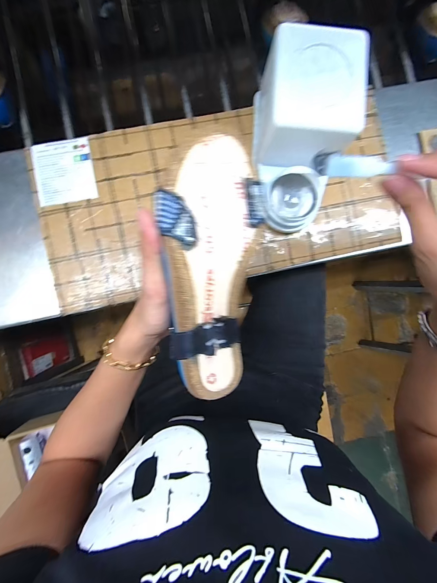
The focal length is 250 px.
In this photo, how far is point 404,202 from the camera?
0.577 ft

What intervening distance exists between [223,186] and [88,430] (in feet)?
0.95

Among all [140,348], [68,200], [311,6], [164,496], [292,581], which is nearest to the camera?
[292,581]

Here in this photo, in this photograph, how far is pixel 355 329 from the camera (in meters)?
1.17

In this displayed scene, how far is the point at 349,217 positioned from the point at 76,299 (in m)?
0.40

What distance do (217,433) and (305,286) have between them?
0.31 meters

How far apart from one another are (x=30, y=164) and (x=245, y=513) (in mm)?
454

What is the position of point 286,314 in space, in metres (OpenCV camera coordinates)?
(0.129, 0.043, 0.470)

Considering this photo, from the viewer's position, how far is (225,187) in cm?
18.7

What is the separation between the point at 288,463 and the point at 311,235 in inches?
10.79

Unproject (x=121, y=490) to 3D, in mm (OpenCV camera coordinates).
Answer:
(-73, 148, 184)

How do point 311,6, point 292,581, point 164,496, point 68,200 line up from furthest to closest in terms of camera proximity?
point 311,6 → point 68,200 → point 164,496 → point 292,581

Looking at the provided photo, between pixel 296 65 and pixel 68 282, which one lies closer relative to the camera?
pixel 296 65

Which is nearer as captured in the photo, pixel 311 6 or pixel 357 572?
pixel 357 572

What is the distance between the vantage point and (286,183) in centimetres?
32.8

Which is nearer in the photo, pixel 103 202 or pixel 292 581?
pixel 292 581

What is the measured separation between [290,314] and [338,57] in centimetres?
35.3

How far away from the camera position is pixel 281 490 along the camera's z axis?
0.19 m

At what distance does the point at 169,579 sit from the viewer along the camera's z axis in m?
0.14

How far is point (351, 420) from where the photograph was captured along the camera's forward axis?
3.871 ft

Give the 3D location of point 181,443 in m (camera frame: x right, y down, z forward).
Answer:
(-0.032, 0.130, 0.210)

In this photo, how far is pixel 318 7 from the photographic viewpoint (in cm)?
46.0

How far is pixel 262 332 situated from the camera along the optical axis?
493 millimetres
